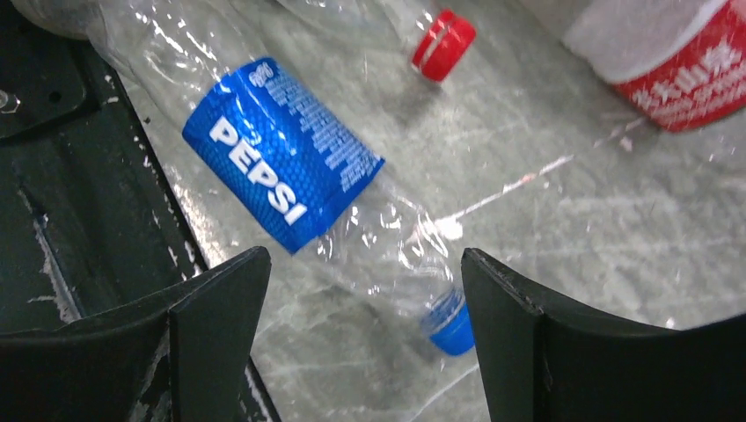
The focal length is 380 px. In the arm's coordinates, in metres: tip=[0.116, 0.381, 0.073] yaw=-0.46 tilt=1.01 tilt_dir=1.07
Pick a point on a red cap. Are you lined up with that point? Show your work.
Red cap: at (459, 35)
Going straight down, the gripper lands at: (362, 258)
Gap right in the picture ≈ 0.045 m
Gap up in the picture ≈ 0.106 m
Picture right, in the arm's axes = (cos(yaw), sin(yaw)) = (cos(-0.46), sin(-0.46)) = (0.896, -0.444)
Picture up, in the arm's axes = (-sin(yaw), cos(yaw)) = (0.444, 0.896)
Move = gap right × picture right + gap up × picture up = 0.045 × (0.896, -0.444) + 0.106 × (0.444, 0.896) = (0.087, 0.075) m
Goal = tip + move = (0.116, 0.381) + (0.087, 0.075) = (0.203, 0.456) m
Distance to move = √(0.087² + 0.075²) = 0.115 m
Lined up (within 0.02 m)? 0.115 ≥ 0.02, so no
